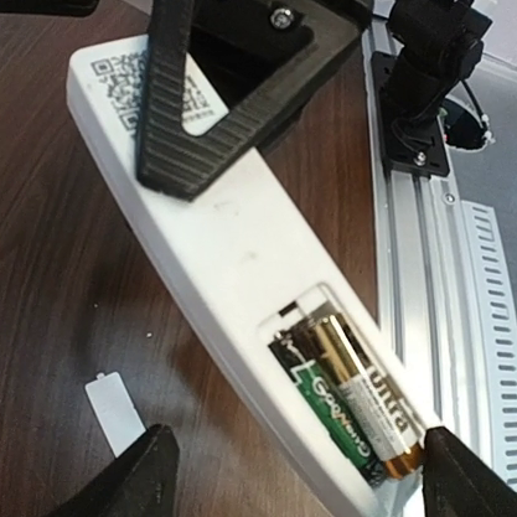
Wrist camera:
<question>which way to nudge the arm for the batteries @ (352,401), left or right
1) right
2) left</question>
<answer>1) right</answer>
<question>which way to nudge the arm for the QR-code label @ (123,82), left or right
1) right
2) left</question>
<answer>2) left</answer>
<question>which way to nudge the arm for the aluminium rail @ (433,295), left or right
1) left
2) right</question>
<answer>2) right</answer>
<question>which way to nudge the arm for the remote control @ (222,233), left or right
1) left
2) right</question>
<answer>1) left</answer>
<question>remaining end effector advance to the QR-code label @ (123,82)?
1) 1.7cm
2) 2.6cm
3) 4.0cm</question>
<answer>3) 4.0cm</answer>
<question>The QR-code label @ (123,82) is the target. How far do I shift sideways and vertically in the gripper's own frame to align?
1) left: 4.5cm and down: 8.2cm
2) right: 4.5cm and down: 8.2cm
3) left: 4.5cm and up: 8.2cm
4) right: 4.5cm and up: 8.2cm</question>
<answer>3) left: 4.5cm and up: 8.2cm</answer>
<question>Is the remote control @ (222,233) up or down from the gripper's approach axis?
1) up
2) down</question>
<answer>1) up</answer>
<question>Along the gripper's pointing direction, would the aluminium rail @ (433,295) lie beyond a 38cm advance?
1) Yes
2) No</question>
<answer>2) No</answer>
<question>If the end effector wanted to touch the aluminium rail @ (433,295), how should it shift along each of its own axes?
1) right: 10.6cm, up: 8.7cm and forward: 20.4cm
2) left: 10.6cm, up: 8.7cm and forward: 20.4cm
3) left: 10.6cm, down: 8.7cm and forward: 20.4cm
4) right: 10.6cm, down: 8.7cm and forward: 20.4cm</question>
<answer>4) right: 10.6cm, down: 8.7cm and forward: 20.4cm</answer>
